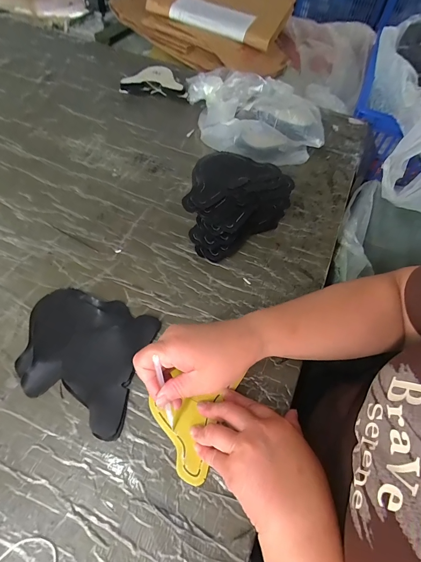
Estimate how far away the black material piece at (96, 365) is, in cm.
37.0
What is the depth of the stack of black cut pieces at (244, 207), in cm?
46.3
